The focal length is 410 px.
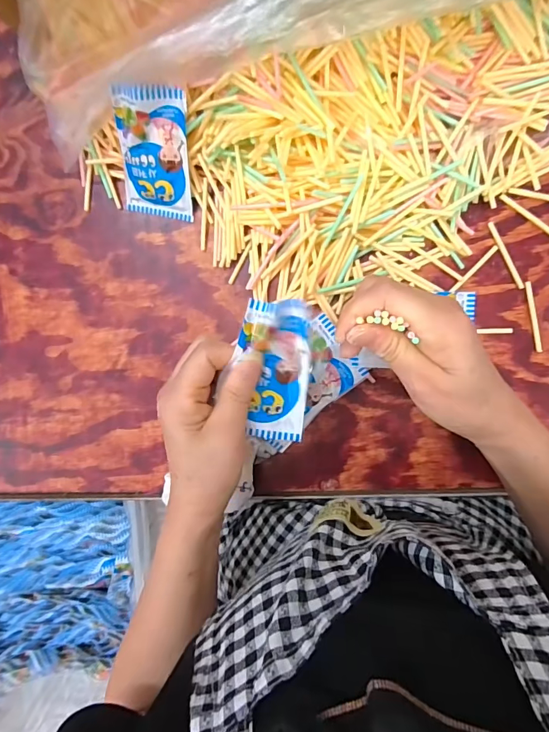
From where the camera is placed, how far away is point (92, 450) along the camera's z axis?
42.0 centimetres

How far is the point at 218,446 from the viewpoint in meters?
0.27

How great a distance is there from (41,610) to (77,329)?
17.32 inches

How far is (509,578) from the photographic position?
0.23 metres

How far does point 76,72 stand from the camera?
0.34m

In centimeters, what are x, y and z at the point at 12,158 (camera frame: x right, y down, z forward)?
(-25.9, -20.5, 40.9)

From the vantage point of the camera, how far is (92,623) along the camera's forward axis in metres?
0.57

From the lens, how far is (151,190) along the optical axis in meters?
0.38

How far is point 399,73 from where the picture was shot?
12.93 inches

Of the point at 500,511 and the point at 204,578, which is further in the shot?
the point at 500,511

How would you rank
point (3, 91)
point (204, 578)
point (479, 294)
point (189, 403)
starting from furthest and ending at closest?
point (3, 91) → point (479, 294) → point (204, 578) → point (189, 403)

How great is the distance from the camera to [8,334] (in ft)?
1.38

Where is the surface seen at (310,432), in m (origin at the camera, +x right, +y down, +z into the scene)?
(0.034, 0.062, 0.390)

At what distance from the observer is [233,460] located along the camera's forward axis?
0.28m

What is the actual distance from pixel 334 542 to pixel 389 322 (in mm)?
151

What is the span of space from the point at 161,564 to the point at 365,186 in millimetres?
336

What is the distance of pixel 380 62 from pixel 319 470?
0.34 metres

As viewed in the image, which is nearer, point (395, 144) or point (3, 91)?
point (395, 144)

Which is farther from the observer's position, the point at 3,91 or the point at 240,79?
the point at 3,91

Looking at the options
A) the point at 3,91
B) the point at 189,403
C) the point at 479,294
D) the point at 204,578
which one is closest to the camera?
the point at 189,403

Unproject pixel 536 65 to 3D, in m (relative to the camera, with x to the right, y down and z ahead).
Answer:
(0.204, -0.234, 0.323)

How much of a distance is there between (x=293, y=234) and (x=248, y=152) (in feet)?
0.25

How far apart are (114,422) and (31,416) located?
91 mm
